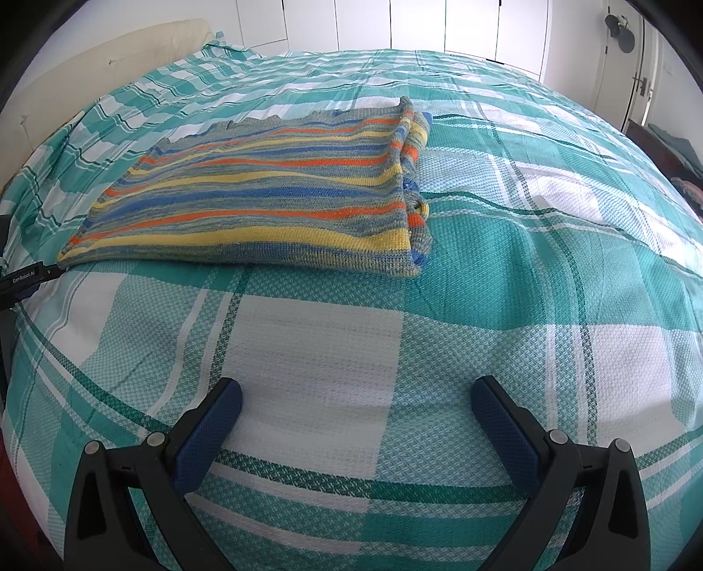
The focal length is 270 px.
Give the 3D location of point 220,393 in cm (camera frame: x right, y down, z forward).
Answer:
(-4.9, 3.3, 8.6)

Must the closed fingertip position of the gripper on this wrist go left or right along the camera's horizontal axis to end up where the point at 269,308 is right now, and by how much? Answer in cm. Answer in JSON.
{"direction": "left", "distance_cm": 3.8}

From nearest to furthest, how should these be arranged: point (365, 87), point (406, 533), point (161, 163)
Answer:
point (406, 533) → point (161, 163) → point (365, 87)

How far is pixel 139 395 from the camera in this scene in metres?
0.092

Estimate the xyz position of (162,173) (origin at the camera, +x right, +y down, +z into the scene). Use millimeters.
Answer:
(-225, -151, 230)

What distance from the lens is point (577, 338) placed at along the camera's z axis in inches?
3.63

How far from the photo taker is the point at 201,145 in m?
0.268

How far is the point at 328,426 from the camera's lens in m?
0.089

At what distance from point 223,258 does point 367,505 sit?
5.13 inches

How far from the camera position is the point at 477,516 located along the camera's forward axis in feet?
0.214

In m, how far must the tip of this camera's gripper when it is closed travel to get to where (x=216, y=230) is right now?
0.111

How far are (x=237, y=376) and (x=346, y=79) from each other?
0.577 meters

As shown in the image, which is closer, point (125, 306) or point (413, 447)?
point (413, 447)

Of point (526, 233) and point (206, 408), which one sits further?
point (526, 233)

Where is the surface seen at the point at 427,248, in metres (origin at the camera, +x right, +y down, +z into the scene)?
(0.034, -0.025, 0.123)

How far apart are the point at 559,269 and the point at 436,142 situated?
0.165 meters

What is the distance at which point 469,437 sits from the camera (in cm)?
8.5

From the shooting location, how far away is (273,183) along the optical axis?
0.574ft

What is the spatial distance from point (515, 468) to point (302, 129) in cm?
31.9

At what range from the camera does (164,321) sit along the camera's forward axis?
0.368ft

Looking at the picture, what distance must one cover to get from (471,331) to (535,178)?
0.169 metres

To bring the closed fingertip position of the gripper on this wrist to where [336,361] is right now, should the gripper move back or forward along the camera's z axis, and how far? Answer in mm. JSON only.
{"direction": "back", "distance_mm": 29}

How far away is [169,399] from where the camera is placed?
94 millimetres

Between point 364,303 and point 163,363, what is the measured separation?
3.90 inches

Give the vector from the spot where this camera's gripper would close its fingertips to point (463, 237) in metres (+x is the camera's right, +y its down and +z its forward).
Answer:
(0.055, -0.070, 0.000)

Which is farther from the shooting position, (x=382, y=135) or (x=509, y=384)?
(x=382, y=135)

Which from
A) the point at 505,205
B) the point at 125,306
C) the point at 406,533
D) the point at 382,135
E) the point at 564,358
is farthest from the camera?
the point at 382,135
